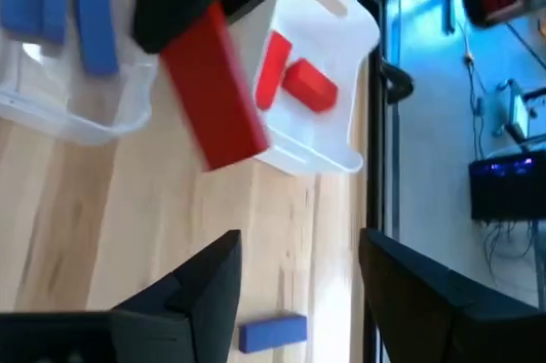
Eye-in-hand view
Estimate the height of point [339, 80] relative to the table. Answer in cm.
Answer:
About 3.3 centimeters
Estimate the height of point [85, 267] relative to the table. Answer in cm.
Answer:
About 0.0 centimeters
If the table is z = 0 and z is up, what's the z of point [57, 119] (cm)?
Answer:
About 2.0 centimeters
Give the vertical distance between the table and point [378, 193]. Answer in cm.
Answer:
About 1.5 centimeters
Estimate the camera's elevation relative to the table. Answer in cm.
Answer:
About 29.1 centimeters
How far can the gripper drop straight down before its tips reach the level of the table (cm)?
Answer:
About 20.8 centimeters
